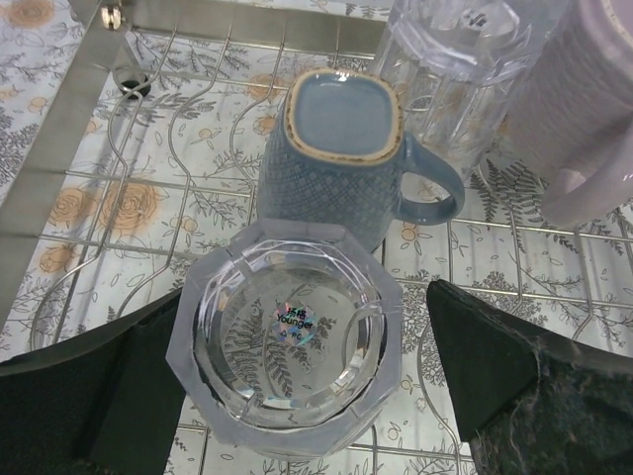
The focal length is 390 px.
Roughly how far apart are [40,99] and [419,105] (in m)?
0.295

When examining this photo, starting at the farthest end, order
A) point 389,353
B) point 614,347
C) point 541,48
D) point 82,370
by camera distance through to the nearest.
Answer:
point 614,347
point 541,48
point 389,353
point 82,370

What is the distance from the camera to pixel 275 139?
14.1 centimetres

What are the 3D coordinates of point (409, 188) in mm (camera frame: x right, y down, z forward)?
(66, -39, 285)

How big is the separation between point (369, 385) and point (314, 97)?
0.320ft

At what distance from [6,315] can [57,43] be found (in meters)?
0.253

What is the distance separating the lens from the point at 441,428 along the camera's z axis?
0.223 m

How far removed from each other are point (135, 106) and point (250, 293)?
255mm

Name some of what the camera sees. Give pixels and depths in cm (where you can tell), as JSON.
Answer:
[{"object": "grey-blue cup", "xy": [336, 159], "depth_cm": 12.8}, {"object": "upturned clear glass", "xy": [288, 346]}, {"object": "pale lilac mug", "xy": [584, 119], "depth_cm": 18.4}]

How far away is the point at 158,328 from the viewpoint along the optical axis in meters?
0.102

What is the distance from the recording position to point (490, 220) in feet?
0.912

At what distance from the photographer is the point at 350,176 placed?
0.131 meters

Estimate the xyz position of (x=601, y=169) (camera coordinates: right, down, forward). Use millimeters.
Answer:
(122, -31, 165)

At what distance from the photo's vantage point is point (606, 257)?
10.70 inches

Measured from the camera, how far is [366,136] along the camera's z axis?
13.3 centimetres

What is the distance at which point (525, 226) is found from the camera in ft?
0.911

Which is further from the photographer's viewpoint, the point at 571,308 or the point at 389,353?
the point at 571,308

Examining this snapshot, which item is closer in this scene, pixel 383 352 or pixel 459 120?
pixel 383 352
